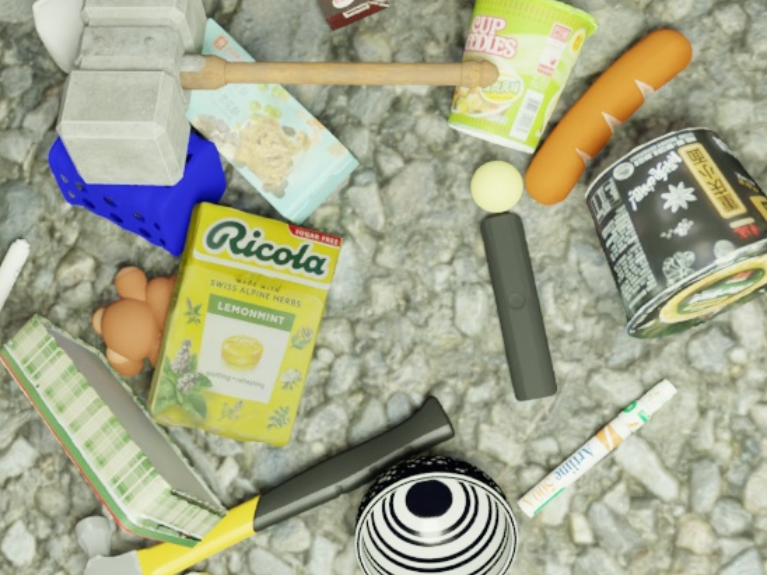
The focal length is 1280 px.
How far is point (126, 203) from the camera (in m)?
1.015
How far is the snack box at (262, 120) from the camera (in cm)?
106.1
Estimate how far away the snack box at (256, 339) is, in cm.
102.7
